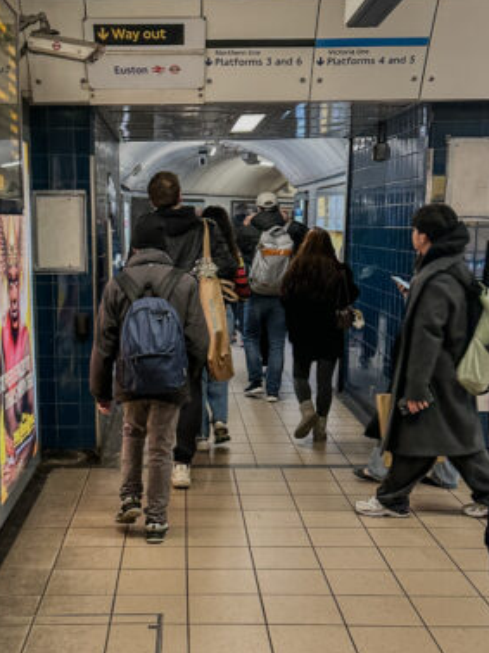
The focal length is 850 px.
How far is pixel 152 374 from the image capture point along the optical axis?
4066mm

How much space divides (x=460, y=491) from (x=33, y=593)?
282cm

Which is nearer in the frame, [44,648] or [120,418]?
[44,648]

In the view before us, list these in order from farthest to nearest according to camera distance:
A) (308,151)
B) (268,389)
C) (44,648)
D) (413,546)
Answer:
(308,151) → (268,389) → (413,546) → (44,648)

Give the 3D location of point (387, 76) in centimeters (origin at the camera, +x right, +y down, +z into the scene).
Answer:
(84, -147, 526)

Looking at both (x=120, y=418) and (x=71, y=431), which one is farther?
(x=120, y=418)

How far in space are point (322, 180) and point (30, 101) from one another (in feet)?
19.6

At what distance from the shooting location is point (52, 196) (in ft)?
17.9

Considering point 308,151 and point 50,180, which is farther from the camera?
point 308,151

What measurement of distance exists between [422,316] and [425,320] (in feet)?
0.08

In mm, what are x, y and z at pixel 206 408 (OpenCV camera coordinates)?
(-281, 603, 6135)

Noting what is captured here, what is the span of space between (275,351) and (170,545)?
3.65 meters

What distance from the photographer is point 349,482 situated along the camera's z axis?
214 inches

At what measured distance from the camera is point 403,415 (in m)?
4.50

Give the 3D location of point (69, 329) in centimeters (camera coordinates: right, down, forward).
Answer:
(-115, 2, 554)

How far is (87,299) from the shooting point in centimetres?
556

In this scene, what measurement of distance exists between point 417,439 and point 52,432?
97.2 inches

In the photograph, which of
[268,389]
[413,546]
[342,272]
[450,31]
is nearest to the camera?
[413,546]

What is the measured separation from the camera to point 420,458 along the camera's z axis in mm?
4630

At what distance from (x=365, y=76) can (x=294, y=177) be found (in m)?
7.94

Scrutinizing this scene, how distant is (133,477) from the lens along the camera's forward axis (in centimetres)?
447

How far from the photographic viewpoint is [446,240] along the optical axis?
4.40m

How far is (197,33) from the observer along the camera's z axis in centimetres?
508
